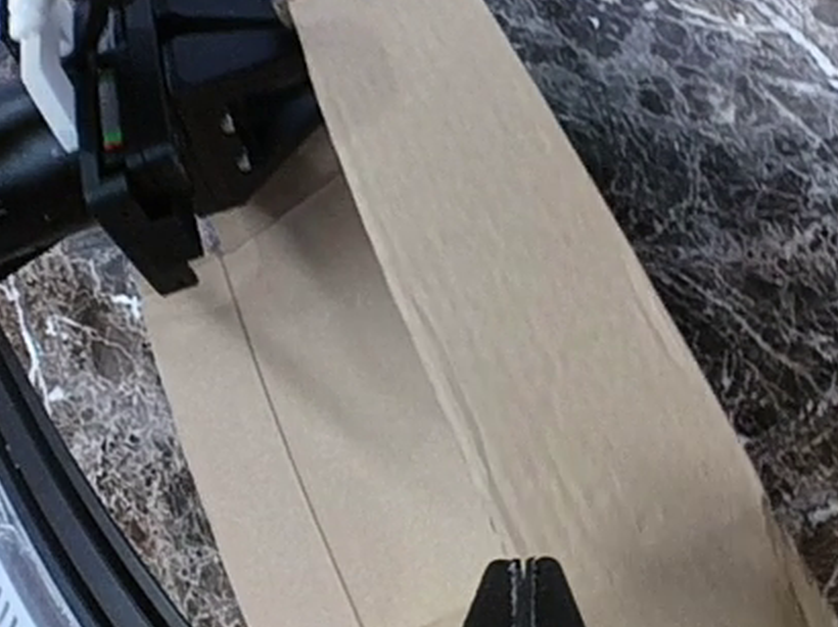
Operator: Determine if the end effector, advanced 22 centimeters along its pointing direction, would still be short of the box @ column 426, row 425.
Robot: no
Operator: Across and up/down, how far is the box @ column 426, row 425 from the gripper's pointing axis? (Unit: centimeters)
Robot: 3.5 to the left, 7.9 down
